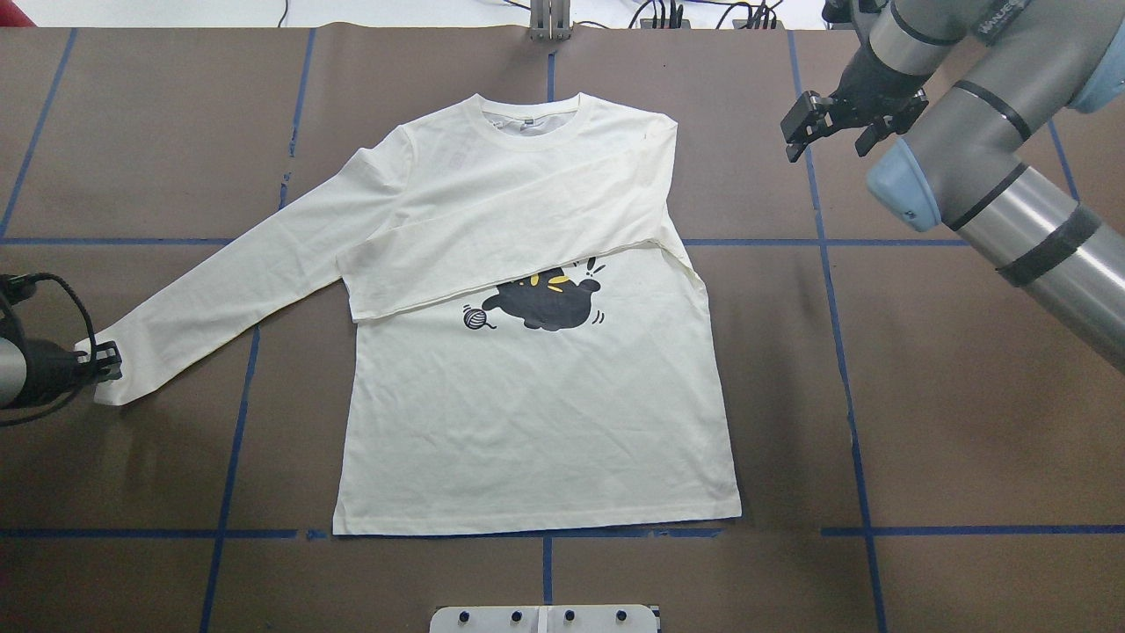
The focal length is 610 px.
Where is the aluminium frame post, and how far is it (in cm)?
(550, 19), 99.1 cm
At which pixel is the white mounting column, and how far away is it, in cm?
(596, 618), 71.1 cm
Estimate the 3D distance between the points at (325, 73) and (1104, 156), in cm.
124.0
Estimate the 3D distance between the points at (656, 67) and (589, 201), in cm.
28.7
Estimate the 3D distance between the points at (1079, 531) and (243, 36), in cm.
141.8
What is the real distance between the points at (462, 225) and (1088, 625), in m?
0.936
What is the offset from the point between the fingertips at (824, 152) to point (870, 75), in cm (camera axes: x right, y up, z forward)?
-2.0, 3.5, -15.5
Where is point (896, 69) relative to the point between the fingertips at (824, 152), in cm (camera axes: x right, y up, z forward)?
-0.4, 3.4, -17.3
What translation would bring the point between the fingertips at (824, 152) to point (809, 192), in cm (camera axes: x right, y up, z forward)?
4.9, -1.6, 16.9
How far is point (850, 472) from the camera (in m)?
0.788
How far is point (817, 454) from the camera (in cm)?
79.3
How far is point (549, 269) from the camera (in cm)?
87.4
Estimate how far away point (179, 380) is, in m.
0.821
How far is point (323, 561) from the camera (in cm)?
74.1
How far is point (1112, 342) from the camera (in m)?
0.483
